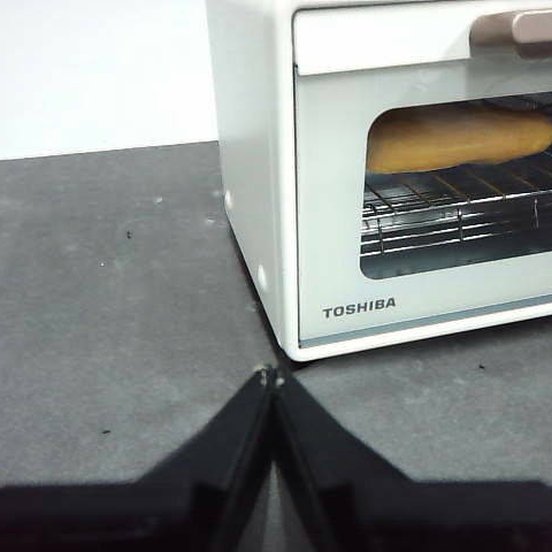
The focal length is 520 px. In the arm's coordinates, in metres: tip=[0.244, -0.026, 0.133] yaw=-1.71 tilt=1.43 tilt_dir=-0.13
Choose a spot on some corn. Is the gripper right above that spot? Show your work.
Corn: at (458, 136)
Spot straight below the gripper: below the picture
Offset right in the picture: about 0.117 m
Offset up in the picture: about 0.242 m
Picture right, in the arm's axes = (cos(yaw), sin(yaw)) = (cos(-1.71), sin(-1.71)) = (-0.139, -0.990)
Picture up, in the arm's axes = (-sin(yaw), cos(yaw)) = (0.990, -0.139)
Move = offset right * picture right + offset up * picture up = 0.117 * (-0.139, -0.990) + 0.242 * (0.990, -0.139) = (0.223, -0.149) m
Target = tip + move = (0.244, -0.026) + (0.223, -0.149) = (0.467, -0.175) m
Length of the move = sqrt(0.223^2 + (-0.149)^2) = 0.268 m
Lined up (within 0.02 m)? 0.268 >= 0.02, so no
